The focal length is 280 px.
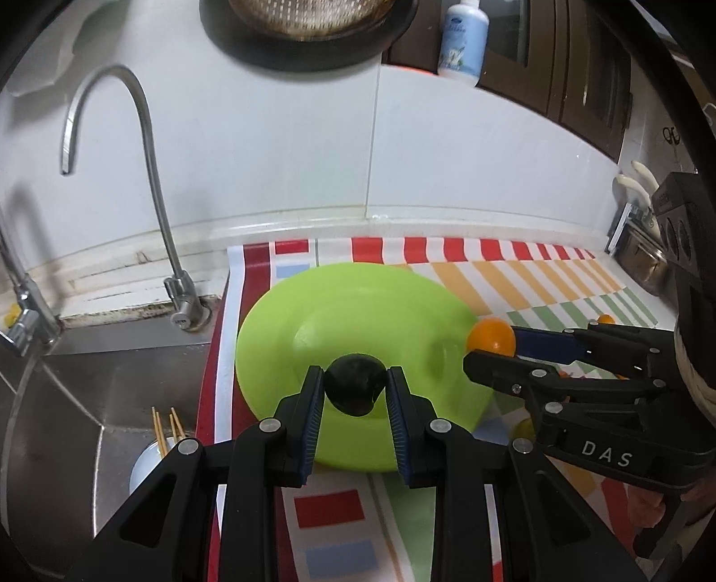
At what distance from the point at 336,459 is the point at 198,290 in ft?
0.824

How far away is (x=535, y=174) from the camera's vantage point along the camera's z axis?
369mm

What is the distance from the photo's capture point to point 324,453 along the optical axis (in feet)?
0.479

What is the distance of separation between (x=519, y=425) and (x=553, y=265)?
36.9 cm

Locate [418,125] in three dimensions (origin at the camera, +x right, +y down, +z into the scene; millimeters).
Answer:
(75, -204, 291)

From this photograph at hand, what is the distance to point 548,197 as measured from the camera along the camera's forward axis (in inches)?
15.98

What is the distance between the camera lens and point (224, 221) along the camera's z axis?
0.304 metres

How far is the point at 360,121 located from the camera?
10.76 inches

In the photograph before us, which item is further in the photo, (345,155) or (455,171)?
(455,171)

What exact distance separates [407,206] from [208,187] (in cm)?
25.7

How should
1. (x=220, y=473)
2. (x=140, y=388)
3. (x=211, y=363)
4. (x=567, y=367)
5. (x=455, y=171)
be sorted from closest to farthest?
(x=220, y=473), (x=211, y=363), (x=567, y=367), (x=140, y=388), (x=455, y=171)

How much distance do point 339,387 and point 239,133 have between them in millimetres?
281

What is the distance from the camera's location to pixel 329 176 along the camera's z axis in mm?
310

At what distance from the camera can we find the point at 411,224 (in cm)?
36.3

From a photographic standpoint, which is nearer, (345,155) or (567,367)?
(567,367)

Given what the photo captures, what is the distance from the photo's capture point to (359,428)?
0.560 feet

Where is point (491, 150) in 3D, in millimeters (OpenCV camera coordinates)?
(193, -206, 329)

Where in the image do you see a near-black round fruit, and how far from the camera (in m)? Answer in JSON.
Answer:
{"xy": [356, 389], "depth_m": 0.111}
